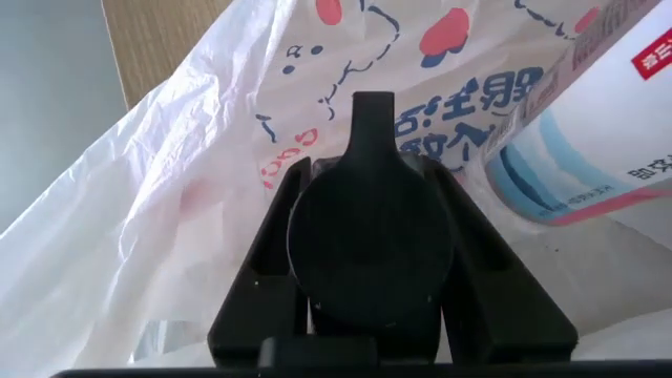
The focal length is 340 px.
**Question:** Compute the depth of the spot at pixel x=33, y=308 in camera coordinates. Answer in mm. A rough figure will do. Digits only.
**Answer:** 106

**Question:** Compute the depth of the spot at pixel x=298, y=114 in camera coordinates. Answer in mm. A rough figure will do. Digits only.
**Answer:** 142

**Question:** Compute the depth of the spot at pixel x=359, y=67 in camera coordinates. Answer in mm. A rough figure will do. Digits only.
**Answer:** 140

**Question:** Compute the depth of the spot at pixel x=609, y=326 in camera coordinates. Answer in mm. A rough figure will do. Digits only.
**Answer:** 176

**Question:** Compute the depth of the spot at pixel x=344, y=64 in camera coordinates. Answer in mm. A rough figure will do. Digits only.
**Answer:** 137

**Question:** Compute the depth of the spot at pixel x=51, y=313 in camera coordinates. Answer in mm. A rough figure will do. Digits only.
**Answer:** 108

